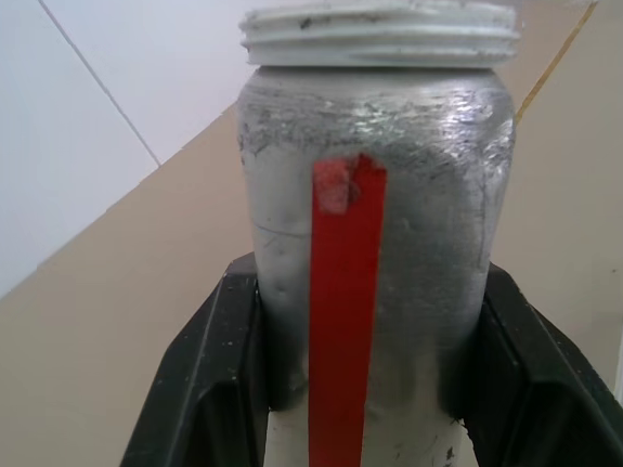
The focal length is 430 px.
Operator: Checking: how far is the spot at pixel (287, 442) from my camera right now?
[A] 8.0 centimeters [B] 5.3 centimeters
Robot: A
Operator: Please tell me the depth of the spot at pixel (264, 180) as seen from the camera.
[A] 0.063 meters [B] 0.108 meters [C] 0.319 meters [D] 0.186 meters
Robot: A
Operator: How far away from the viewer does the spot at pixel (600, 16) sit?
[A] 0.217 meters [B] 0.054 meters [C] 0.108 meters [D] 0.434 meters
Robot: D
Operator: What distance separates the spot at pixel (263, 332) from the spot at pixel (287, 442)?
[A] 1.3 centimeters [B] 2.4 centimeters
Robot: B
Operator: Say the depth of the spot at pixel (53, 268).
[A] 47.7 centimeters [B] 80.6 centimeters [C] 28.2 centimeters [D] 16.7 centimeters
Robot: A
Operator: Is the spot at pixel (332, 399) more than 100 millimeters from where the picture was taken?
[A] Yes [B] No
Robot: B
